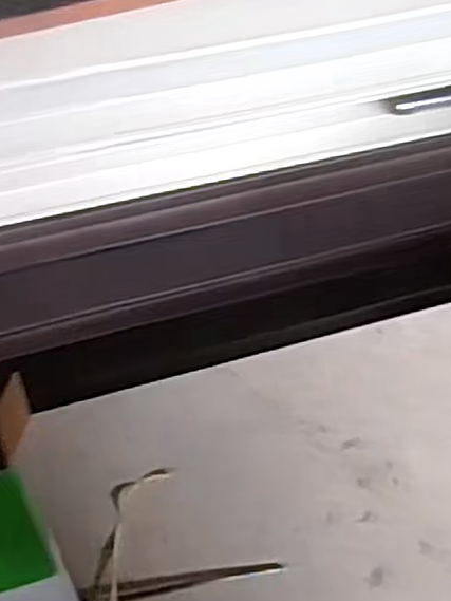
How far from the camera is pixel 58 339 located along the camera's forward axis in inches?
17.66

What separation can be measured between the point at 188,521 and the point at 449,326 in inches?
12.97

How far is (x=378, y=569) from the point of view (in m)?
0.735

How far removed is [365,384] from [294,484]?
0.404 ft

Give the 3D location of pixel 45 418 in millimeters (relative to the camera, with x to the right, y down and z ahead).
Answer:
(-180, 116, 763)

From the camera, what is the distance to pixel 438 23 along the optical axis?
307 millimetres

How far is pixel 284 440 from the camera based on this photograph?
2.578 feet

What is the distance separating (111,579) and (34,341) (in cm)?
34.3

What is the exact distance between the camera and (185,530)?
0.738 meters

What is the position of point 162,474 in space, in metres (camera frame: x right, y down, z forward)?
(-0.064, 0.165, 0.757)

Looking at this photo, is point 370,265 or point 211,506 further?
point 211,506

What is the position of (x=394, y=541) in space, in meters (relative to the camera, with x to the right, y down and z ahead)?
(0.150, 0.215, 0.748)

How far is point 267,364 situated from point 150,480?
167mm

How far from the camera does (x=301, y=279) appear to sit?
1.674ft

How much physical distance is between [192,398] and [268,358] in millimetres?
89

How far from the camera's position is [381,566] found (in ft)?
2.416

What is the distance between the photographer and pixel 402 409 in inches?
31.66

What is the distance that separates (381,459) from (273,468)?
0.104m

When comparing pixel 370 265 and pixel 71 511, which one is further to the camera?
pixel 71 511

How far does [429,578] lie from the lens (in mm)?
741
